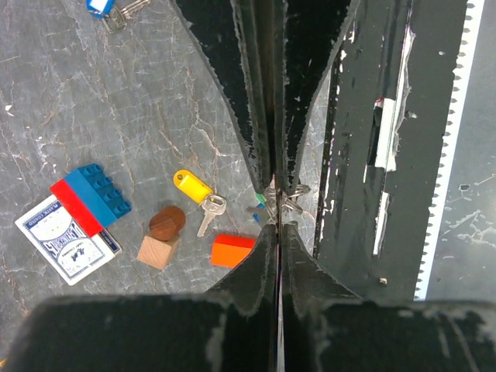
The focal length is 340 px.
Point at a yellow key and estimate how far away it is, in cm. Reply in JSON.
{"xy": [195, 189], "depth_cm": 35.4}
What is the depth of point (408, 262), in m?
0.368
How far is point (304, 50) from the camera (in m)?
0.067
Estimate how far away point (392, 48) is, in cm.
32.1
